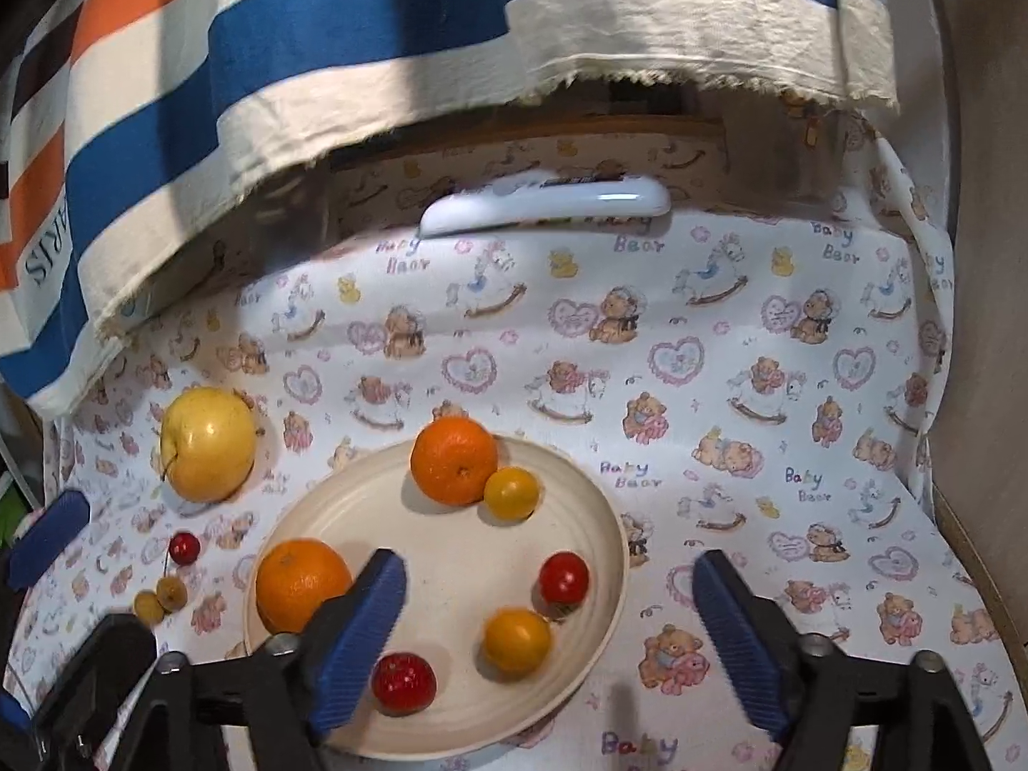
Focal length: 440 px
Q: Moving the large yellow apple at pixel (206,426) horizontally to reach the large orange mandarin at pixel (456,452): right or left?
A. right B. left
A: A.
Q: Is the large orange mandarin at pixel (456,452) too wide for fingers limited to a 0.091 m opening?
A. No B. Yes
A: A.
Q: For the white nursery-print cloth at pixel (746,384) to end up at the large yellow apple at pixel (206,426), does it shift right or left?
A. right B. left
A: B.
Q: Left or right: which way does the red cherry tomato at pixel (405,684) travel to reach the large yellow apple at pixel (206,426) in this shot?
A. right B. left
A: B.
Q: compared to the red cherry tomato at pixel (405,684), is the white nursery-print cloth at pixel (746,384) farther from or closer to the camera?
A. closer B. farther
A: B.
